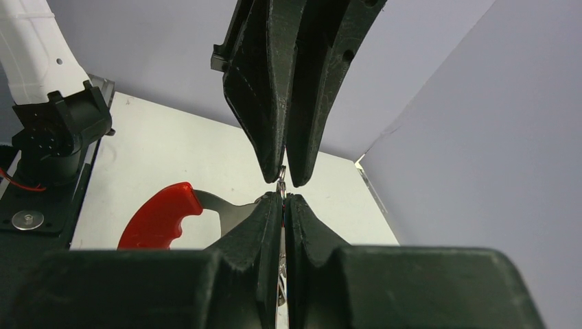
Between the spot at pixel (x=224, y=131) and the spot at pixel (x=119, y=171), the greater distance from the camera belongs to the spot at pixel (x=224, y=131).
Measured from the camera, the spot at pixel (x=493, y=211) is 64.2 centimeters away.
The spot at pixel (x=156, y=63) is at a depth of 63.4 centimeters.
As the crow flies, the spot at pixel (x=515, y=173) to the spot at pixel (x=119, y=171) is 76.9 centimeters.
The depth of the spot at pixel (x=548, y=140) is 58.1 centimeters.
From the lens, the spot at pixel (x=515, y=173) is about 61.9 centimeters away.
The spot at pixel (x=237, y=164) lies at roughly 66.7 centimeters from the camera.
